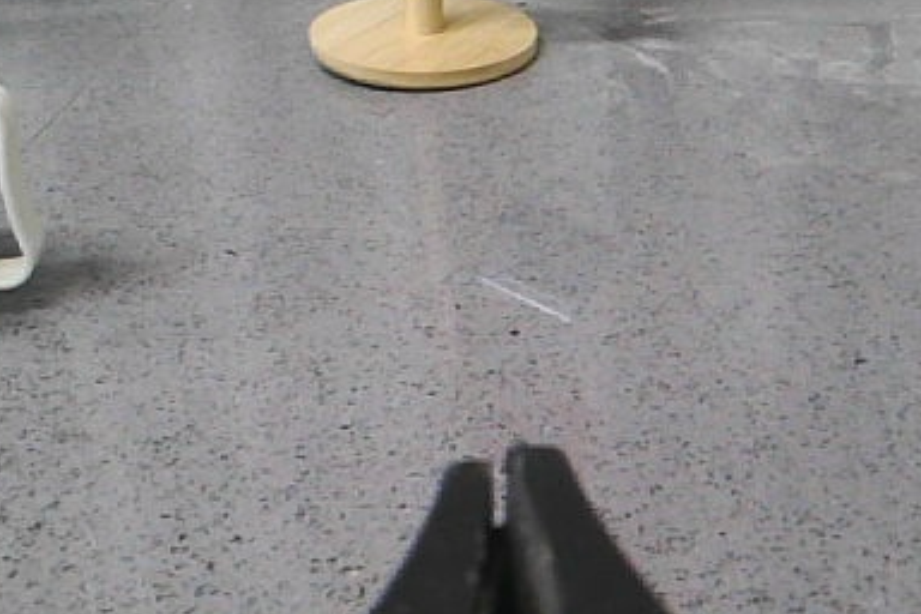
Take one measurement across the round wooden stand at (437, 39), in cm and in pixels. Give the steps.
True size ≈ 12.3 cm
Endpoints: (310, 39), (536, 39)
Size in pixels = 536 − 310 = 226 px
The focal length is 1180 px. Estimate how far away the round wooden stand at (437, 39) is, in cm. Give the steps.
Distance = focal length × true size ÷ size in pixels = 1180 × 12.3 ÷ 226 = 64.2 cm
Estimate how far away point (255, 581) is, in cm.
30.6
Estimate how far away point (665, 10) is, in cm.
72.6
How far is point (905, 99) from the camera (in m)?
0.59
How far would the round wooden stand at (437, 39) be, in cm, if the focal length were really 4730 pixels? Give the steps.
Distance = focal length × true size ÷ size in pixels = 4730 × 12.3 ÷ 226 = 257.4 cm
